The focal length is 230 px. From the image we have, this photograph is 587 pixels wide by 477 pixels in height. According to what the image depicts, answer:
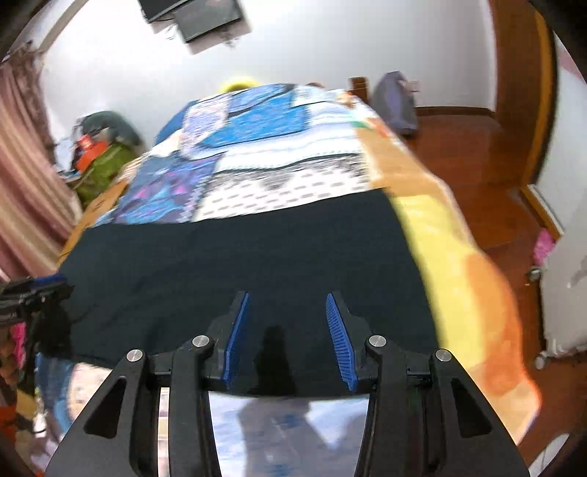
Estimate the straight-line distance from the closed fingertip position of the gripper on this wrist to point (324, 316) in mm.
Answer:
37

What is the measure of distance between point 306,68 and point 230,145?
3.995ft

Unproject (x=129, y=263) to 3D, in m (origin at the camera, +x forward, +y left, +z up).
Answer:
(0.216, 0.183, -0.023)

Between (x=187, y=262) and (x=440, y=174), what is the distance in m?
1.230

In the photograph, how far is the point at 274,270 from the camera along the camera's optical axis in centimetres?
18.7

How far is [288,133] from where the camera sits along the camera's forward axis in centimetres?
38.6

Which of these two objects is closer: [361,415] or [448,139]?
[361,415]

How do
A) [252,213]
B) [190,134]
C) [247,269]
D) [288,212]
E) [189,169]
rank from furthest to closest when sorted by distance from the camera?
[190,134] → [189,169] → [252,213] → [288,212] → [247,269]

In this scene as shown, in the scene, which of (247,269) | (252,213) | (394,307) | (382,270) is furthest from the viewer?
(252,213)

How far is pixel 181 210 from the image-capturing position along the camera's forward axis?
307 mm

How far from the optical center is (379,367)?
6.3 centimetres

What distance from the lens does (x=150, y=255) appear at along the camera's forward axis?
0.220m

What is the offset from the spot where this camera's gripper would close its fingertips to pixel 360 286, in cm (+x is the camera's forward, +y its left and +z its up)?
(3.4, -5.4, 0.4)

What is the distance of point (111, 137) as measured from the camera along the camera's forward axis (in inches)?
46.63

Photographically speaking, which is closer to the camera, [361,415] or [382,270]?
[361,415]

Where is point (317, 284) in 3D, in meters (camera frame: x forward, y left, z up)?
(0.171, -0.023, -0.031)

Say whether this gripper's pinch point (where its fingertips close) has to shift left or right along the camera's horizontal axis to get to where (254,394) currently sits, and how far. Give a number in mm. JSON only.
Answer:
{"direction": "left", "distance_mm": 23}

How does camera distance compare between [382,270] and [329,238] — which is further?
[329,238]

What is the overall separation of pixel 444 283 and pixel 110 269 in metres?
0.353

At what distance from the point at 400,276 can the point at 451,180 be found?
1114 mm

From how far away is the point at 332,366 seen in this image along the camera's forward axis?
5.13 inches

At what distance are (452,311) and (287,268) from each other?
144mm

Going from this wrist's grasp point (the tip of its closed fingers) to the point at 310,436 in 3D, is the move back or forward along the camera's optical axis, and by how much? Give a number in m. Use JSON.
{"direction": "back", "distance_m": 0.024}

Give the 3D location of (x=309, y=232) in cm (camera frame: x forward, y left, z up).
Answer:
(21.1, -2.1, 1.1)

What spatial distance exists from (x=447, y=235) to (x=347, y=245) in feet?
0.373

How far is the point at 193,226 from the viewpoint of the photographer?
24.9 centimetres

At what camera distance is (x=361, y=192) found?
0.771ft
